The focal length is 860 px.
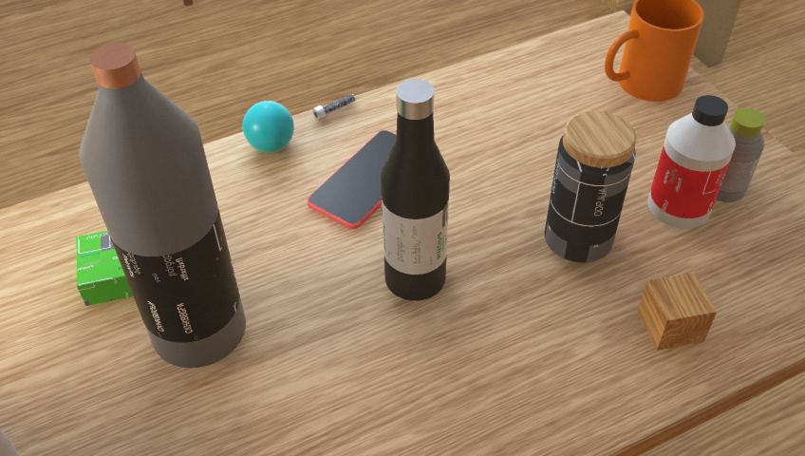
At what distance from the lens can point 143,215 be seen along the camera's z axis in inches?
24.82

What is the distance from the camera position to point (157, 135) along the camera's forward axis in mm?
604

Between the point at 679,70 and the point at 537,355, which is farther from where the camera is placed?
the point at 679,70

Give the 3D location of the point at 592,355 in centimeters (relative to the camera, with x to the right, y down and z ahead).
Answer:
(17.3, 11.6, 78.3)

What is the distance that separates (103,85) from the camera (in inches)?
22.86

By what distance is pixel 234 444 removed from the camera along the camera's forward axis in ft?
2.387

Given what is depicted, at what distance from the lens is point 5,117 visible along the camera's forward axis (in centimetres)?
234.4

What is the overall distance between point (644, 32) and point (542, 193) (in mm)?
223

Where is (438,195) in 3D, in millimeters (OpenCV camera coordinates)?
(30, -28, 730)

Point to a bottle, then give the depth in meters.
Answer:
(160, 213), 0.633 meters

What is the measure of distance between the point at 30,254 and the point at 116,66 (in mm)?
380

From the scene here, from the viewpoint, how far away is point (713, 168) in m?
0.825

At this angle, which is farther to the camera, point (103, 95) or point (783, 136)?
point (783, 136)

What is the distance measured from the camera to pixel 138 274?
0.686 metres

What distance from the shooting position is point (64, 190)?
0.934 metres

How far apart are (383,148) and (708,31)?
68.68 inches

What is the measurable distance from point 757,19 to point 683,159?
2.040 meters

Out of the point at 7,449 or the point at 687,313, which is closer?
the point at 7,449
